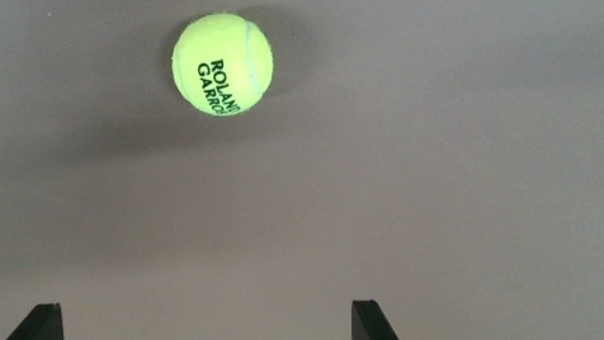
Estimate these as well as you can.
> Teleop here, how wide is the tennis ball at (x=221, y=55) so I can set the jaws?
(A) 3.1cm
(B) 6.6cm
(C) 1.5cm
(B)
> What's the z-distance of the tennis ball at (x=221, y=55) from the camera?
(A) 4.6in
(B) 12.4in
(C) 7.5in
(B)
